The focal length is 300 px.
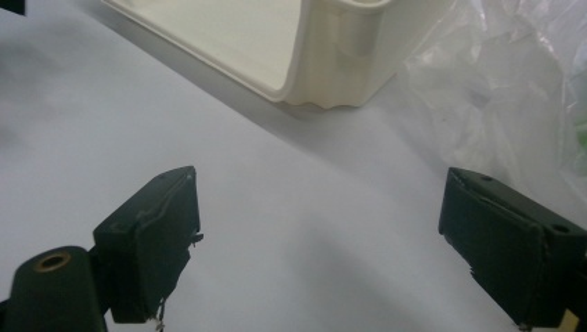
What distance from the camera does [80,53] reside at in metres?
0.254

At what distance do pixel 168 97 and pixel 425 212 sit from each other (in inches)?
7.37

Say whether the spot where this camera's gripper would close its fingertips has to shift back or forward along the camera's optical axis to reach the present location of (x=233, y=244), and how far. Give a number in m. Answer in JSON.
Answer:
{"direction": "forward", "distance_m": 0.042}

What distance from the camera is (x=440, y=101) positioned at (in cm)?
18.9

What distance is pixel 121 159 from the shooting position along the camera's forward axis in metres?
0.188

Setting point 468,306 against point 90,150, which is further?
point 90,150

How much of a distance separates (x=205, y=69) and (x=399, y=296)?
20.4 cm

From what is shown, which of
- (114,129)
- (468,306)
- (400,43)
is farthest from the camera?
(114,129)

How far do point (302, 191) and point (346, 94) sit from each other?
0.067 m

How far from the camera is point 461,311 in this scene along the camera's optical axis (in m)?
0.132

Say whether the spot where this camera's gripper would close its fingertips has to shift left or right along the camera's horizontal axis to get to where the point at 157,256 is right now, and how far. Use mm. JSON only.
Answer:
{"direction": "left", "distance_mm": 41}

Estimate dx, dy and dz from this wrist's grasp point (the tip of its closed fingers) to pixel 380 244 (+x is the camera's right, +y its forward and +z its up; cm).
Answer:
(3.5, 3.9, -3.3)

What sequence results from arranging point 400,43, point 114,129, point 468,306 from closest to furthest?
point 468,306 < point 400,43 < point 114,129

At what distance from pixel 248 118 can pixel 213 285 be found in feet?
0.354

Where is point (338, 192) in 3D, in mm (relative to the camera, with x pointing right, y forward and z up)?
(25, 168, -15)

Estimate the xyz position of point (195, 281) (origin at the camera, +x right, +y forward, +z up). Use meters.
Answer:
(-0.047, 0.145, -0.056)

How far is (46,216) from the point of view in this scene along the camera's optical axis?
167 mm

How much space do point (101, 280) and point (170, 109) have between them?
16.8cm

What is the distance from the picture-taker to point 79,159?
18.9cm

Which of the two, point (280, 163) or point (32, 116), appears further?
point (32, 116)

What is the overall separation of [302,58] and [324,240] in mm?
95

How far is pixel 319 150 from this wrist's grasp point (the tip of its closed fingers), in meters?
0.075

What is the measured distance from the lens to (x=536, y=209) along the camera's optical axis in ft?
0.227

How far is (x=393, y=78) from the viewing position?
214 mm

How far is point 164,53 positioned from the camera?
0.249 m

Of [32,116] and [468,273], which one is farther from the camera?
[32,116]

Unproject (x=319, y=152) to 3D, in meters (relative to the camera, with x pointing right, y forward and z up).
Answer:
(0.016, 0.185, 0.008)
